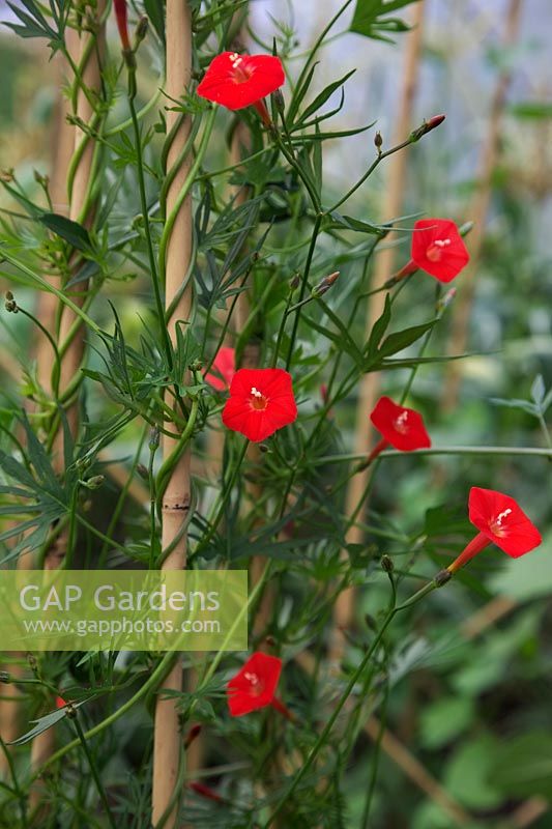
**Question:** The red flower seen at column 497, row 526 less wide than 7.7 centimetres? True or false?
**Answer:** True.

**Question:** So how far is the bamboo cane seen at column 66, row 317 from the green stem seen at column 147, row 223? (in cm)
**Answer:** Around 14.8 centimetres.

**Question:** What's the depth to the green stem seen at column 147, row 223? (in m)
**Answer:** Around 0.622 metres.

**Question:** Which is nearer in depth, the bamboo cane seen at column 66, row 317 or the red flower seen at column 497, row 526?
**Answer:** The red flower.

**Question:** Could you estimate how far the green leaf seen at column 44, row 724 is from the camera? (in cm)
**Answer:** Around 60.0 centimetres.

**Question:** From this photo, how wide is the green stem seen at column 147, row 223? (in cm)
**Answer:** Around 0.2 centimetres.

